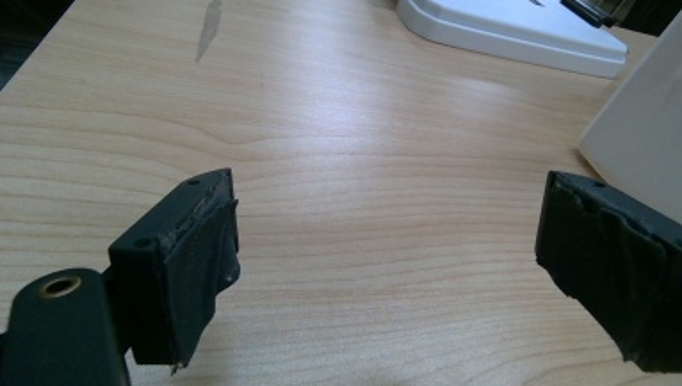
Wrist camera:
Query: Between the point at <355, 13> and the point at <324, 75>, which is at greater depth?
Result: the point at <355, 13>
Query: Estimate the camera's range to the point at <490, 361>. I need it in cm.
Result: approximately 12.8 centimetres
Query: Find the distance between the point at <355, 13> and the point at <337, 143>. I need it in cm.
Result: approximately 18.5 centimetres
Query: From where this photo was taken, how far away is the point at <337, 143> (cm)?
Result: approximately 18.9 centimetres
